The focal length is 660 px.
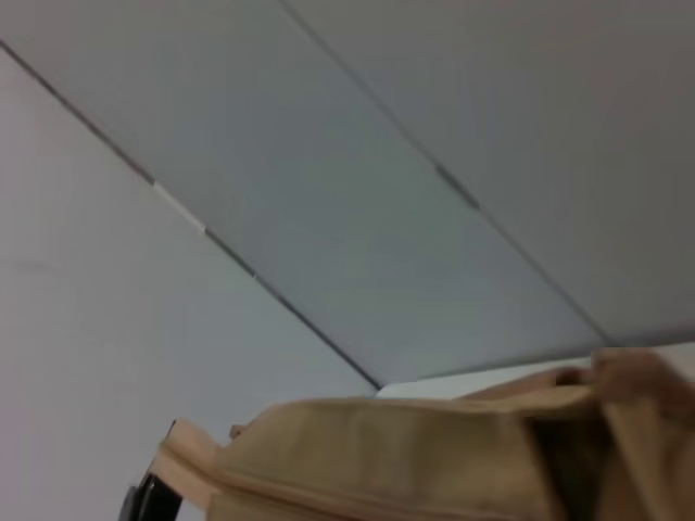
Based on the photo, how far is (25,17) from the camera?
2.349ft

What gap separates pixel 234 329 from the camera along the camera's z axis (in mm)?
822

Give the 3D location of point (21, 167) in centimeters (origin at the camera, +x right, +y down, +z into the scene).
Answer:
(-38.2, -10.8, 76.0)

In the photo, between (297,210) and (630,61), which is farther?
(297,210)

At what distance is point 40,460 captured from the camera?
712mm

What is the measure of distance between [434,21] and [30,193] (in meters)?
0.552

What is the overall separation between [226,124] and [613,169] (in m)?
0.376

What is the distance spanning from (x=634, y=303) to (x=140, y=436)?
55.2 cm

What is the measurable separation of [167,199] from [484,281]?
43.6 cm

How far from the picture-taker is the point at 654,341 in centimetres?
49.8

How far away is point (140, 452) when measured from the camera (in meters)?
0.753

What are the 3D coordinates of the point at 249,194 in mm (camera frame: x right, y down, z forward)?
(-115, -73, 717)

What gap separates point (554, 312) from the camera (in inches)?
21.52

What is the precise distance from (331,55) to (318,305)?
1.269 ft

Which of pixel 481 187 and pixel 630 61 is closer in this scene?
pixel 630 61

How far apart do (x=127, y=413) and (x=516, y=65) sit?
58.3 centimetres

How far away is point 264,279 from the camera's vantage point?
84.1 cm

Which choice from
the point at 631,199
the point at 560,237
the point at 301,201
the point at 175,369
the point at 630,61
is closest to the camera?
the point at 630,61

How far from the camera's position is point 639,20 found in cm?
33.4

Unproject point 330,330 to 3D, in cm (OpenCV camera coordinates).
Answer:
(-3.1, 8.7, 83.4)

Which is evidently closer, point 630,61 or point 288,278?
point 630,61

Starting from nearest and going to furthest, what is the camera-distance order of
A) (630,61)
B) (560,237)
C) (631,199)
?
(630,61) < (631,199) < (560,237)

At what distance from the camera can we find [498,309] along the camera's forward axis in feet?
1.942
